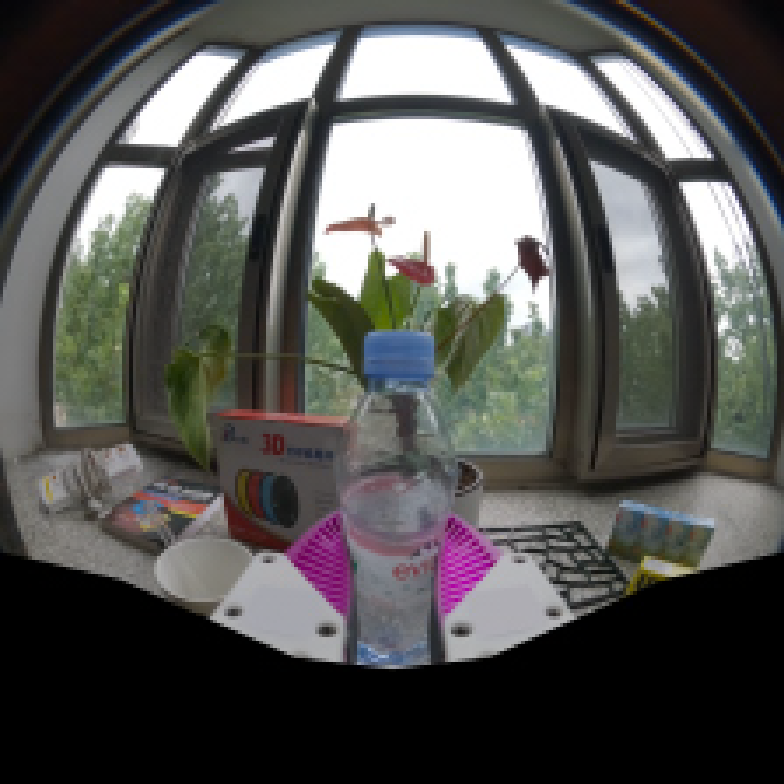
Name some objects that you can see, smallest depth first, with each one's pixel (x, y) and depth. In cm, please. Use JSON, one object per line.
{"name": "white power strip", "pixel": [274, 603], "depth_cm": 6.8}
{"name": "white bowl", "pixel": [197, 572], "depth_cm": 18.5}
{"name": "black lattice trivet", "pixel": [579, 568], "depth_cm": 32.5}
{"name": "potted plant", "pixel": [463, 330], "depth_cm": 37.2}
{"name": "3D filament box", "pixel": [274, 470], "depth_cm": 38.8}

